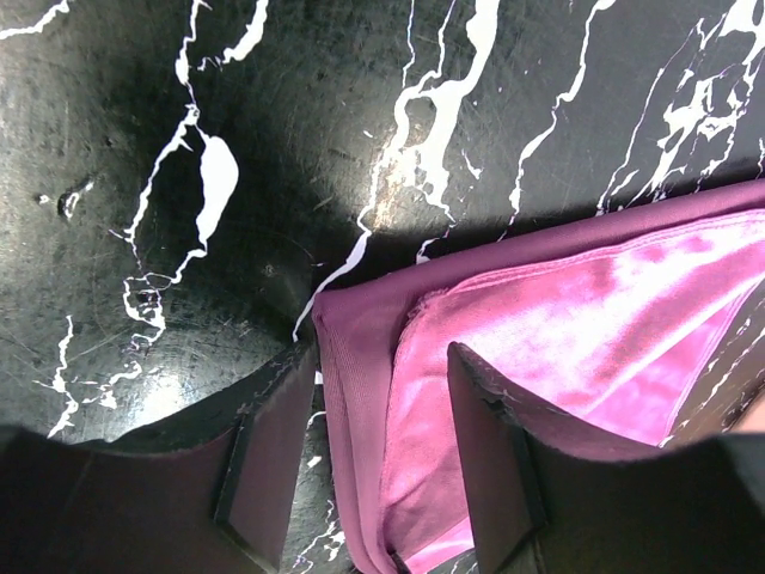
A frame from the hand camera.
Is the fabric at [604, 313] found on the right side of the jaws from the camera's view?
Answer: yes
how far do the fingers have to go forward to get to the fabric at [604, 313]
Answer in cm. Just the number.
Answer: 4.0
